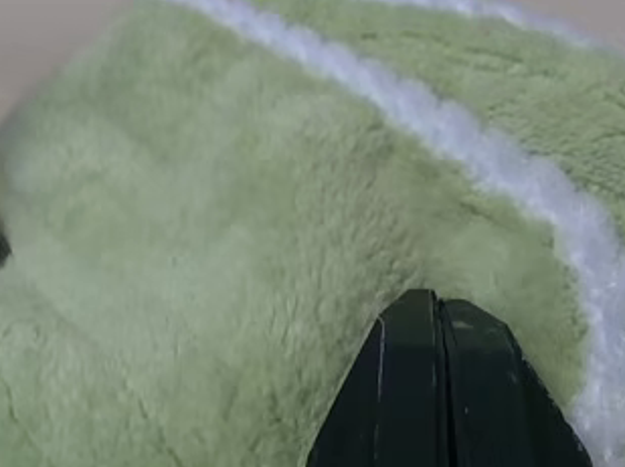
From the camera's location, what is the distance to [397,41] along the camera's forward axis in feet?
0.46

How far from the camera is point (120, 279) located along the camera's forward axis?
0.13 m

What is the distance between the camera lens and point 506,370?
0.307ft

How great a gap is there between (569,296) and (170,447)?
2.34 inches

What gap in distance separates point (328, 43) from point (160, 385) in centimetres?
6.7

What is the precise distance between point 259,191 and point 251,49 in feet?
0.11

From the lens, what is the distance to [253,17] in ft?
0.51

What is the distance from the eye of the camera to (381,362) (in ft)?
0.32

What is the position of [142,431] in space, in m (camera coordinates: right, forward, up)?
(-0.024, 0.113, -0.028)

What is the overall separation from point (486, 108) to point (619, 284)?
37mm

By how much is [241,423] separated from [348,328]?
0.02 m

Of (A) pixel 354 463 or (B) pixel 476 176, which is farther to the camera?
(B) pixel 476 176

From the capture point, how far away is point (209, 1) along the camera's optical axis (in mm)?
160

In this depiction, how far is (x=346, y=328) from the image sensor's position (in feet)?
0.39

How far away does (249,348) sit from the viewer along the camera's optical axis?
0.12 m

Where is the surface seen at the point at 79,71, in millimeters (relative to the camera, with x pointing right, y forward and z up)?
(-48, 169, 33)

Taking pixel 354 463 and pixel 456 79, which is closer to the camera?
pixel 354 463

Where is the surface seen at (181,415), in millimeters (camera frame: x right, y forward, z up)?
(-18, 113, -26)

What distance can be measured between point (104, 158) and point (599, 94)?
0.09 m

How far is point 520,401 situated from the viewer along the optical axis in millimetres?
89
